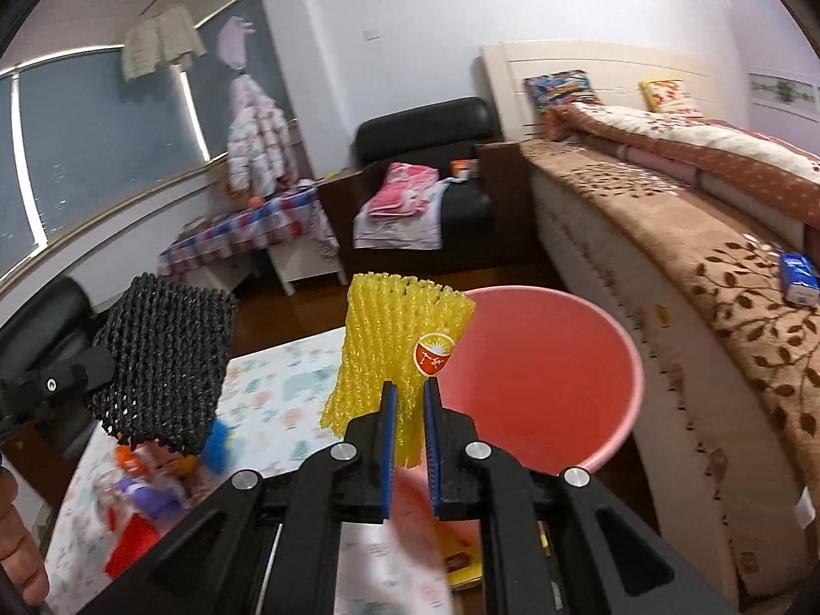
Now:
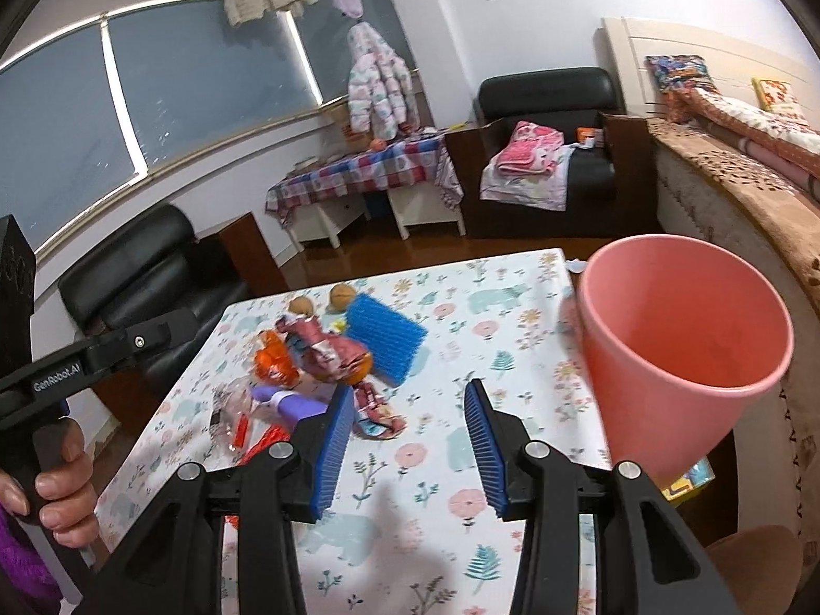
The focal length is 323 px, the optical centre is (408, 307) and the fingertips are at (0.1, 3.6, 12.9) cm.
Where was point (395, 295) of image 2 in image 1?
[227, 384]
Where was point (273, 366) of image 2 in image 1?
[129, 461]
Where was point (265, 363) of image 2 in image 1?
[123, 459]
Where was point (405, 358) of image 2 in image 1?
[218, 452]
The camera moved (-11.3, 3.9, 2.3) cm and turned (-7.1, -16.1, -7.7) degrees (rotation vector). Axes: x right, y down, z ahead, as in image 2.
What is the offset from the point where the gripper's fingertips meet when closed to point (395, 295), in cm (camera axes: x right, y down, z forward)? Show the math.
Match in image 1: (227, 384)
Lens distortion: too large to triangulate
Estimated depth ≈ 38.9 cm
Right of the camera = (x − centre x) × depth / focal length = (395 − 408) × 38.9 / 323 = -1.6 cm
Down from the camera = (y − centre y) × depth / focal length = (295 − 307) × 38.9 / 323 = -1.4 cm
From the fingertips = (right, down, depth) − fingertips = (-1.6, -1.4, 38.9) − (0.1, 3.6, 12.9) = (-1.7, -5.0, 26.0) cm
Between the fingers? no
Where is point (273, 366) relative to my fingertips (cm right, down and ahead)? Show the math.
Match in image 1: (129, 461)
Lens distortion: too large to triangulate
Estimated depth ≈ 28.1 cm
Right of the camera ≈ -12.7 cm
Down from the camera ≈ 5.6 cm
From the fingertips = (right, down, depth) − fingertips = (-12.7, 5.6, 28.1) − (0.1, 3.6, 12.9) = (-12.8, 2.0, 15.2) cm
Between the fingers? no
